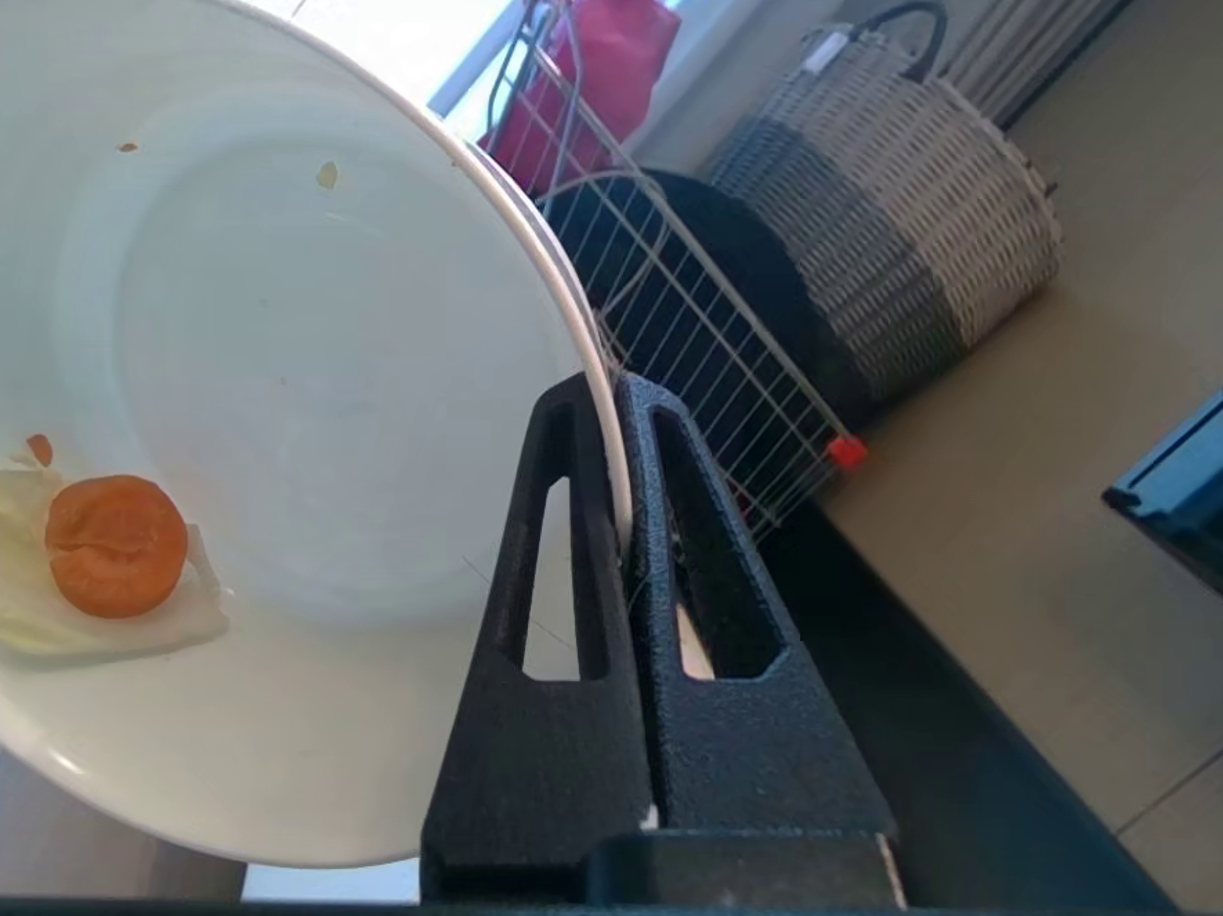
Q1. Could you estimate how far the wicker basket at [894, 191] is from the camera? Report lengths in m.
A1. About 0.962 meters.

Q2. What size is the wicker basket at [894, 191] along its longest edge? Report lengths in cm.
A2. About 37.2 centimeters.

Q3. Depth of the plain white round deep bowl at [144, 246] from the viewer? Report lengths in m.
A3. About 0.178 meters.

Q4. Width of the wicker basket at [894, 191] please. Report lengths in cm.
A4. About 26.0 centimeters.

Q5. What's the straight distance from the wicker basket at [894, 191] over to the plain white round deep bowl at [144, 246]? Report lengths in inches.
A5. About 37.0 inches.

